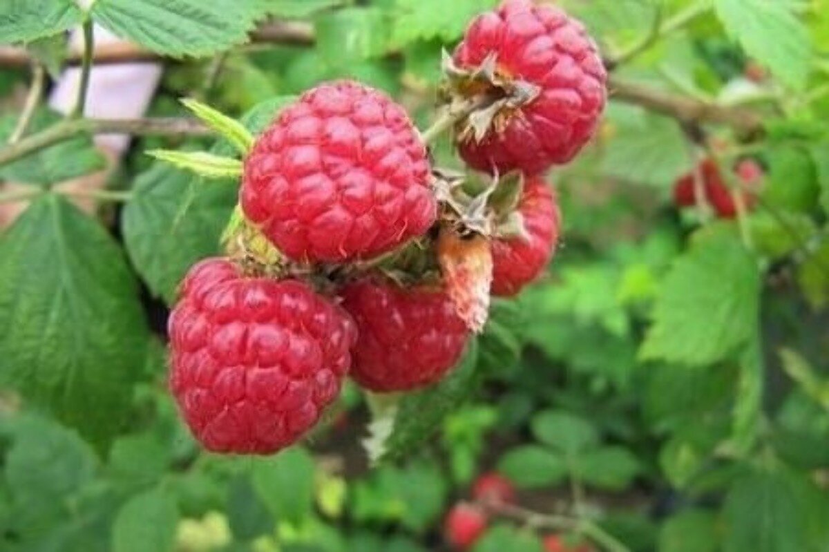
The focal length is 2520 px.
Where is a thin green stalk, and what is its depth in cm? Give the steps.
Position in the image: (84, 70)
Opposite edges: (77, 117), (91, 20)
Apparent size = √((91 − 77)² + (117 − 20)²) = 98 px
Actual size ≈ 1.3 cm
Depth = focal length × actual size / apparent size = 2520 × 1.3 / 98 = 33.4 cm
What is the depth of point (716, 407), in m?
0.492
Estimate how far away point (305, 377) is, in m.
0.295
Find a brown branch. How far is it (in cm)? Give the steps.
Position in the image: (684, 106)
Opposite edges: (608, 86), (761, 126)
Apparent size = √((761 − 608)² + (126 − 86)²) = 158 px
Actual size ≈ 2.7 cm
Depth = focal length × actual size / apparent size = 2520 × 2.7 / 158 = 43.1 cm
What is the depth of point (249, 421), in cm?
29.6
